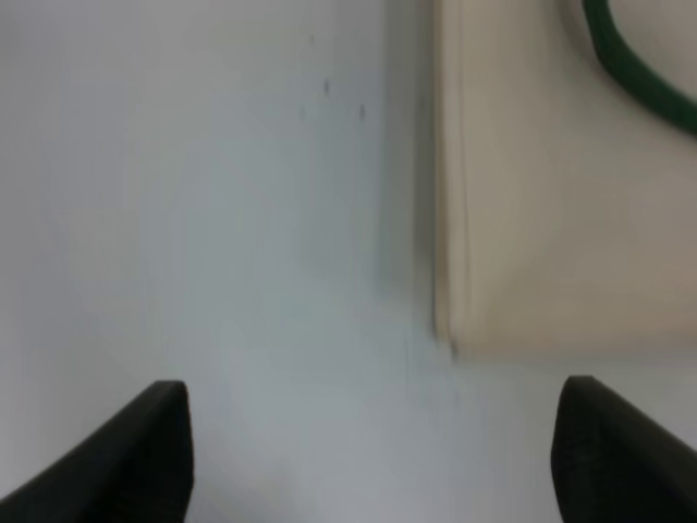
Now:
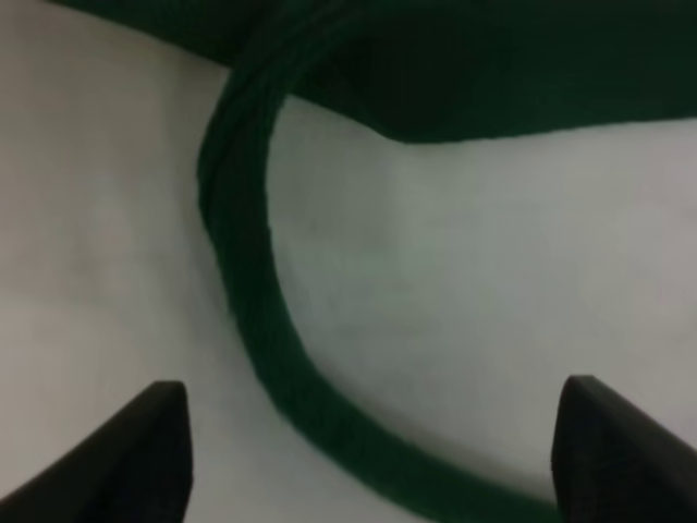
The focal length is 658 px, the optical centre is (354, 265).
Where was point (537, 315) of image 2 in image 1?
out of view
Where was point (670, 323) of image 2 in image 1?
out of view
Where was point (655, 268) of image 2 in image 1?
out of view
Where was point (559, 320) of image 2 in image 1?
out of view
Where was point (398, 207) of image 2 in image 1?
out of view
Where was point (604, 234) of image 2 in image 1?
out of view
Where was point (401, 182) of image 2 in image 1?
out of view
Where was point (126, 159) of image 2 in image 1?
out of view
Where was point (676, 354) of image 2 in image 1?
out of view
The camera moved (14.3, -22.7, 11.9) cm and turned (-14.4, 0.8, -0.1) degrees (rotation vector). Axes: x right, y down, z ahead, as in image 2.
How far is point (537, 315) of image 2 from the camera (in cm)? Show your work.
Same point in image 1: out of view, so can't triangulate
Depth by eye ≈ 22.7 cm
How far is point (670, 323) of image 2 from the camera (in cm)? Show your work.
Same point in image 1: out of view, so can't triangulate
Depth by eye ≈ 23.3 cm
